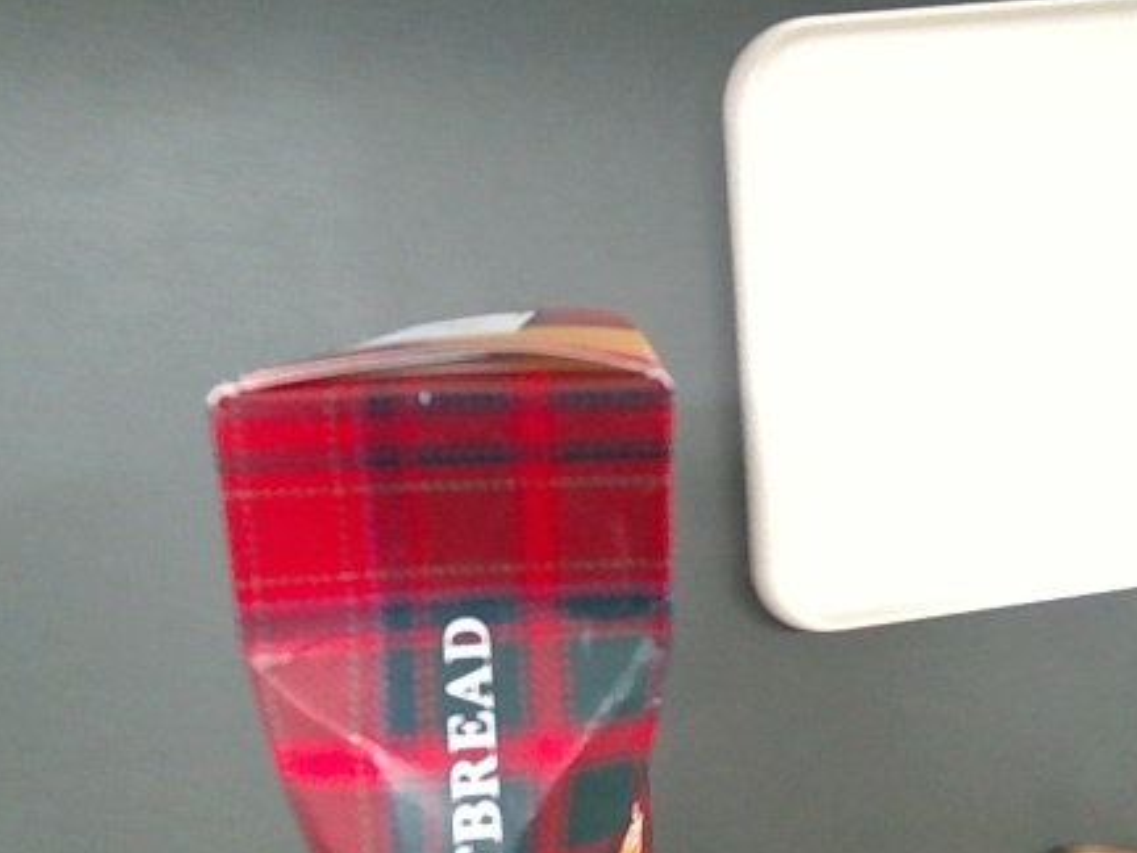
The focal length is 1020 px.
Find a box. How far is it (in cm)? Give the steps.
Pixel: (451, 701)
Edges: (278, 773), (659, 720)
Apparent span = √((659 − 278)² + (773 − 720)²) = 385 px
Actual span ≈ 3.3 cm
Distance = focal length × actual span / apparent span = 1020 × 3.3 / 385 = 8.7 cm
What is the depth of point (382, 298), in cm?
42.9
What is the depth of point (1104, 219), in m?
0.453
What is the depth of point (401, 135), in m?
0.414
